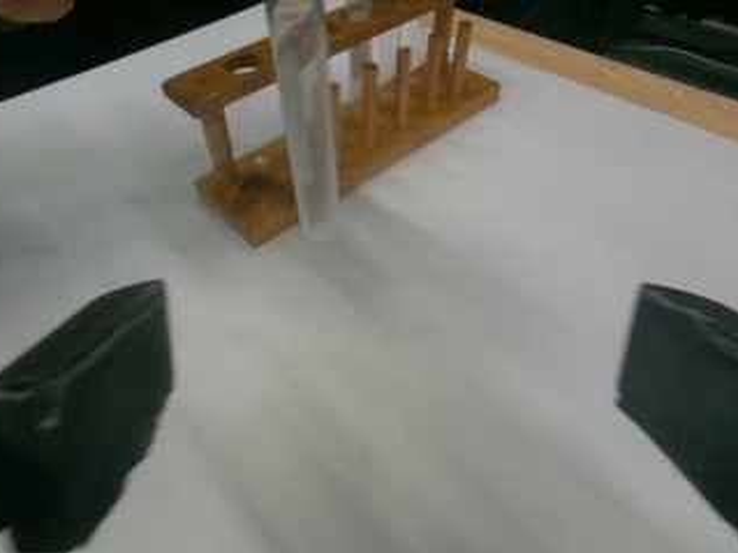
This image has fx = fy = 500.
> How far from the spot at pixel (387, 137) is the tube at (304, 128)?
7.6in
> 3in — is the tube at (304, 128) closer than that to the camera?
no
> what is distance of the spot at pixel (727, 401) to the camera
2.7in
